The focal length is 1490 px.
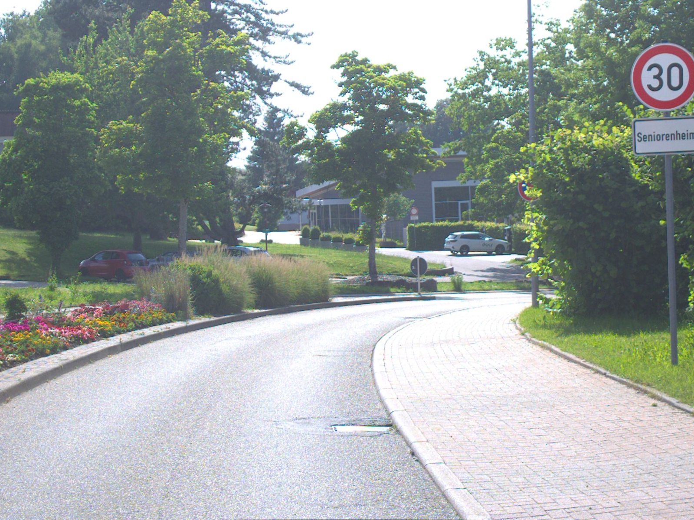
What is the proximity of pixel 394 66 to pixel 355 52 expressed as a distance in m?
1.97

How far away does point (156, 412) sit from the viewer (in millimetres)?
13468

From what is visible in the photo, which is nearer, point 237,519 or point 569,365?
point 237,519

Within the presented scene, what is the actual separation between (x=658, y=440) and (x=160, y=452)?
3553 mm

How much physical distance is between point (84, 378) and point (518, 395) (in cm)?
542

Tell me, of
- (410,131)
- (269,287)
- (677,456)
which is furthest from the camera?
(410,131)

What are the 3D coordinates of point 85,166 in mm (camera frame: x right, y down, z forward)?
(-11752, -4176, 66641)

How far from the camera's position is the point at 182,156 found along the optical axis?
45.3 metres

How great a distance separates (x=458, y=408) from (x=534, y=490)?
14.1ft

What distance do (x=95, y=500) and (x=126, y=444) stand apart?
2.52 metres

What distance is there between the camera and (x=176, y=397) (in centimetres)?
1478

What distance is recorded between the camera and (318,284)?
36990mm

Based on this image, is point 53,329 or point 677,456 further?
point 53,329

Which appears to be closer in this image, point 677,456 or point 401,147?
point 677,456

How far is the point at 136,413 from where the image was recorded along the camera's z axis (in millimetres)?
13449

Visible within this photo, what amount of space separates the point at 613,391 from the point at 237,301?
17594 millimetres

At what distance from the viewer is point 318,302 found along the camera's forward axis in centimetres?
3705

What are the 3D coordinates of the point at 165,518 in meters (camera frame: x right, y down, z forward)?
(-1.00, 1.41, 8.19)

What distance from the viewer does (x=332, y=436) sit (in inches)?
467

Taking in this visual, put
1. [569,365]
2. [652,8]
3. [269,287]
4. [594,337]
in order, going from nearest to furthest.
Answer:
[569,365] → [594,337] → [652,8] → [269,287]

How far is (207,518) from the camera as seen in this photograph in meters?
8.22

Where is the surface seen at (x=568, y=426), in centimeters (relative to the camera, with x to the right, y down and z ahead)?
(172, 129, 1154)

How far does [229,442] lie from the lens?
37.4 feet
